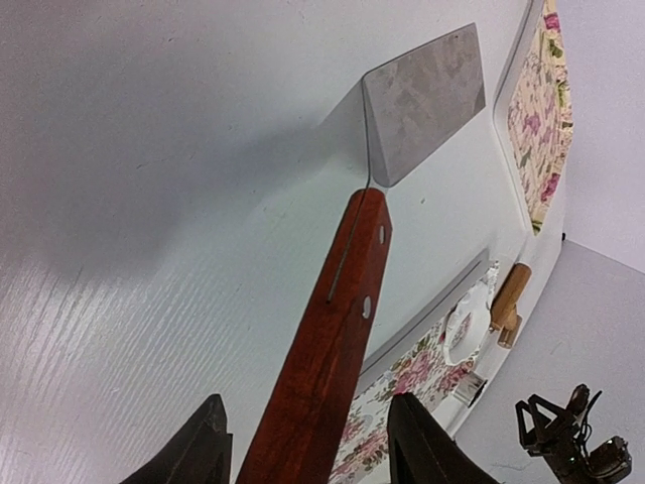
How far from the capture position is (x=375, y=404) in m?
0.301

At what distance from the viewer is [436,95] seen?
0.657 ft

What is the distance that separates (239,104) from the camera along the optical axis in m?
0.126

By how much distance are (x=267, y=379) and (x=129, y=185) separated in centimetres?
13.9

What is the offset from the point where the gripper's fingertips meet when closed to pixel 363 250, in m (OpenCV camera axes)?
(0.015, -0.047, 0.011)

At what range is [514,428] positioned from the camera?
67.8 centimetres

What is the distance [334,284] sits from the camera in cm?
9.6

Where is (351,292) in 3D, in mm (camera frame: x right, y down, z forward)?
(10, 16, 93)

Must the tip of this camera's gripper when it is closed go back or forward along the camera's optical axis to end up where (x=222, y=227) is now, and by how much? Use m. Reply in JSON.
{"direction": "forward", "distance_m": 0.047}

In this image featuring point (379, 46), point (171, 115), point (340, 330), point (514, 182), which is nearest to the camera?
point (340, 330)

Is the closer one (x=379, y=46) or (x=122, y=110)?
(x=122, y=110)

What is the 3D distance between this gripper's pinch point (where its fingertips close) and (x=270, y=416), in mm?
27

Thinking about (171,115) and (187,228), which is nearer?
(171,115)

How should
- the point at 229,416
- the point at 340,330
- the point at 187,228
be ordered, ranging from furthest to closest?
the point at 229,416 > the point at 187,228 > the point at 340,330

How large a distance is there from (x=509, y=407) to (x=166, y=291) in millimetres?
913

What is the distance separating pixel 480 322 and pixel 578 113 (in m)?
0.430

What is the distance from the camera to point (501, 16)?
22.4cm

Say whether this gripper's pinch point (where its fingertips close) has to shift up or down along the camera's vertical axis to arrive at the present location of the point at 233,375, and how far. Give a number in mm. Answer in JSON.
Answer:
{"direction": "down", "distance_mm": 25}

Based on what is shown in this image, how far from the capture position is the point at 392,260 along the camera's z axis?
231mm

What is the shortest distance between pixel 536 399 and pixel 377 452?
0.281 metres

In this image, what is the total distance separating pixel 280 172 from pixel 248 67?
4.9 cm

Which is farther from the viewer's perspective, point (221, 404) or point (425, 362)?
point (425, 362)

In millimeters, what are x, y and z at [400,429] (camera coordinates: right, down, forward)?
(25, 55, 85)

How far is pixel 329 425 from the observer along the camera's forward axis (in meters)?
0.076

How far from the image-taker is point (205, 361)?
15.9 cm

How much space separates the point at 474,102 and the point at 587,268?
0.852 metres

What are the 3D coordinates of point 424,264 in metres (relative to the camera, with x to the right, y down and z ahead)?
(0.088, 0.023, 0.263)
